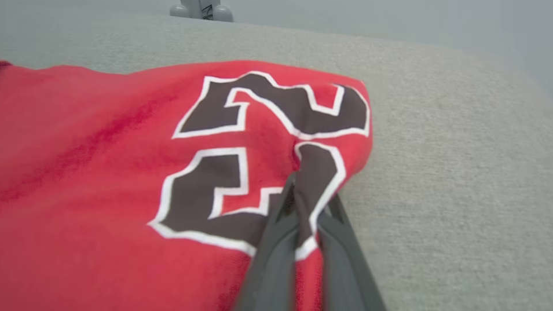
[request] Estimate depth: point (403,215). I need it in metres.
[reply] 0.137 m
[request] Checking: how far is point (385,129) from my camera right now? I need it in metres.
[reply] 0.182 m
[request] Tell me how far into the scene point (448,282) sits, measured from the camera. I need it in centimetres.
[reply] 11.3 cm
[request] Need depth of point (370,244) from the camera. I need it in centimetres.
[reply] 12.6 cm
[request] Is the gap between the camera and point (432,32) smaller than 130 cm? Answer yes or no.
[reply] yes
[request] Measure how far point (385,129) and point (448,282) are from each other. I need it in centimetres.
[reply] 10.3 cm
